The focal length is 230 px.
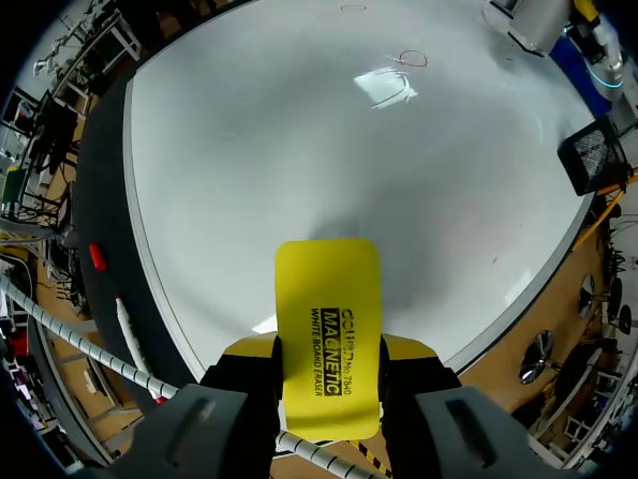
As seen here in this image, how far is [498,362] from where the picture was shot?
0.480 feet

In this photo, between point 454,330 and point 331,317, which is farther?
point 454,330

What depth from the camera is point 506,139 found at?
15.7 centimetres

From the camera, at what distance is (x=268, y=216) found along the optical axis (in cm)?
16.5

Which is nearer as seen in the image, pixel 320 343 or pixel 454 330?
pixel 320 343

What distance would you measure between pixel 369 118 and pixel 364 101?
2.1 cm

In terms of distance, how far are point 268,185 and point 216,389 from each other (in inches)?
5.65

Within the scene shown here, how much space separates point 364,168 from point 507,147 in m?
0.16

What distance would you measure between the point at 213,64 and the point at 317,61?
0.438 ft

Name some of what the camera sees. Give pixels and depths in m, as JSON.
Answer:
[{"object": "eraser", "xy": [327, 319], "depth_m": 0.091}]

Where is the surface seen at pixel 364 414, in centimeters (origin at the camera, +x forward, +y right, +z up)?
(8.1, 2.0, -8.2)

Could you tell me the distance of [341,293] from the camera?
0.09 m

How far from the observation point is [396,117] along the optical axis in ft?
0.55

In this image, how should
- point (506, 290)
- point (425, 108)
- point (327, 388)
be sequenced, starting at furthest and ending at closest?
point (425, 108) → point (506, 290) → point (327, 388)

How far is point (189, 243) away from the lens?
168 millimetres

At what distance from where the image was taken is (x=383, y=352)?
0.282ft

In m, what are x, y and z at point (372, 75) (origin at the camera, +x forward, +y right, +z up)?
(0.174, 0.050, 0.160)

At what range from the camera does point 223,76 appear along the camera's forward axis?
188mm
